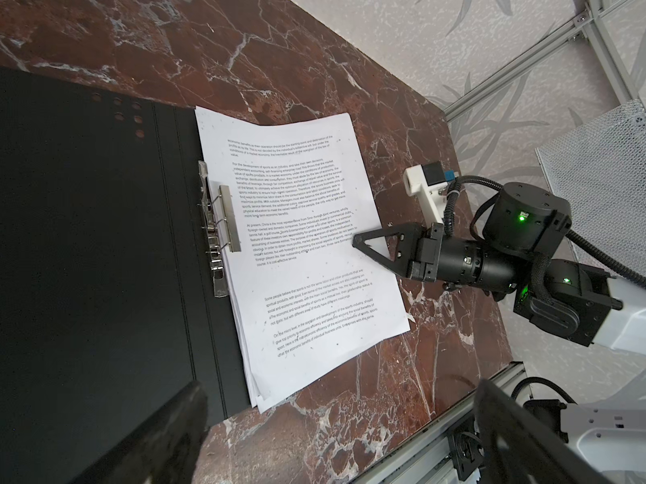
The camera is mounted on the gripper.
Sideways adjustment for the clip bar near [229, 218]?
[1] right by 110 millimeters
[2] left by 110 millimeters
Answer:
[2]
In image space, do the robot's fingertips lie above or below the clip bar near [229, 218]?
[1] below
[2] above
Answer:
[1]
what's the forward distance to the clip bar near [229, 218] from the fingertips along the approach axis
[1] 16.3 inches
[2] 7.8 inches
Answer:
[2]
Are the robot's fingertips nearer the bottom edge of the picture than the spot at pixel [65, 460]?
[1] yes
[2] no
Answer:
[2]
